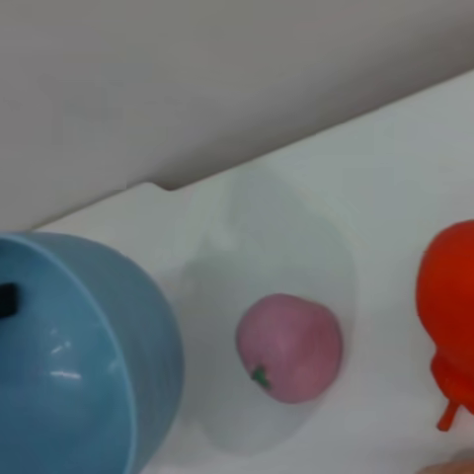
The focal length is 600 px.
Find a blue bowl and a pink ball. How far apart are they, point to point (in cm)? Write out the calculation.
Blue bowl: pixel (93, 362), depth ~ 35.2 cm
Pink ball: pixel (288, 335), depth ~ 33.0 cm
Offset in the image plane ~ 11.7 cm
Depth offset = 35.2 - 33.0 = 2.2 cm
Straight-line distance = sqrt(offset in the image plane**2 + depth offset**2) = sqrt(11.7**2 + 2.2**2) = 11.9 cm
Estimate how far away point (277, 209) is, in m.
0.440
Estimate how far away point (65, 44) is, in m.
0.407
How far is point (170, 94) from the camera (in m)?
0.451
